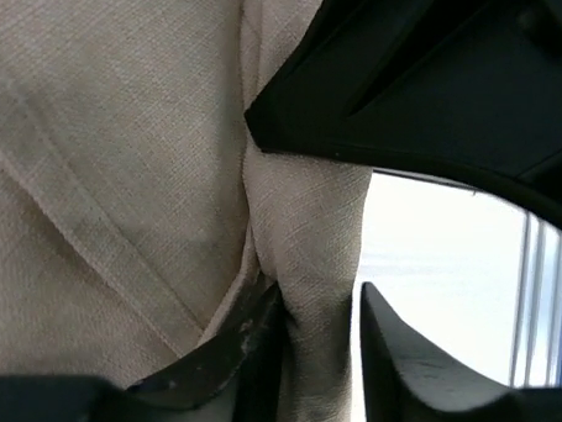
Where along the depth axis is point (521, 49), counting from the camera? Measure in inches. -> 3.1 inches.
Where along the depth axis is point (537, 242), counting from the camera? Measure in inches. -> 10.8 inches.
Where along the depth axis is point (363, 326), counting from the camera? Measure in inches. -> 5.4 inches.
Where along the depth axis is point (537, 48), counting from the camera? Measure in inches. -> 3.1 inches.
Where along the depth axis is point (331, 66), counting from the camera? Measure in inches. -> 4.5 inches.
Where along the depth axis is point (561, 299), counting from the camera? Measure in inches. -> 11.6 inches.
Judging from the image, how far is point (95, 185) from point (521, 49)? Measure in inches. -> 3.7 inches.
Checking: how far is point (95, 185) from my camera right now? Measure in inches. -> 4.6 inches.
